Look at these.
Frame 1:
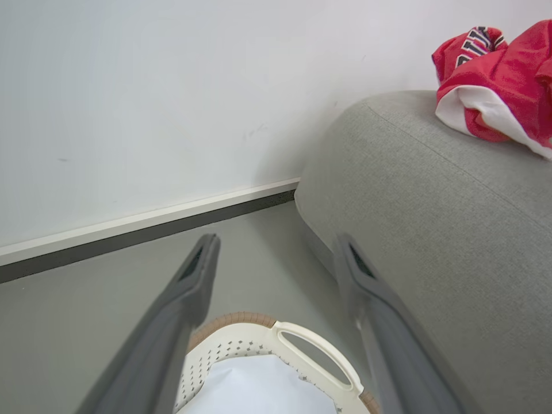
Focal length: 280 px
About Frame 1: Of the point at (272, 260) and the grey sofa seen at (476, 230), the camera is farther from the point at (272, 260).
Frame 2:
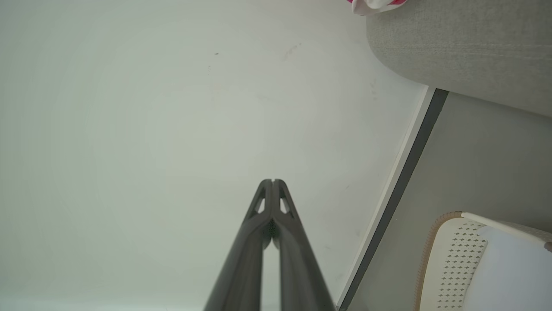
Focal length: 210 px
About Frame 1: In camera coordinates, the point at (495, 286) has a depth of 30.3 cm.
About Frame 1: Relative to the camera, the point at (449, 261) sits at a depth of 33.6 cm.
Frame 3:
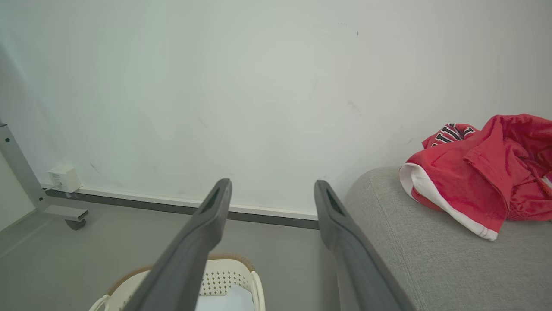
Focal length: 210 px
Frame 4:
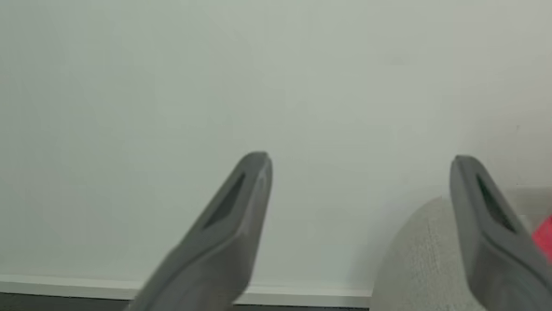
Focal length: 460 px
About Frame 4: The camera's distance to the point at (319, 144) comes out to 59.6 cm.
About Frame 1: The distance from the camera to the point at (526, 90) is 33.8 cm.
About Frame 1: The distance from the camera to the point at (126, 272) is 48.1 cm.
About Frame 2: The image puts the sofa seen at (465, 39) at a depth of 17.1 cm.
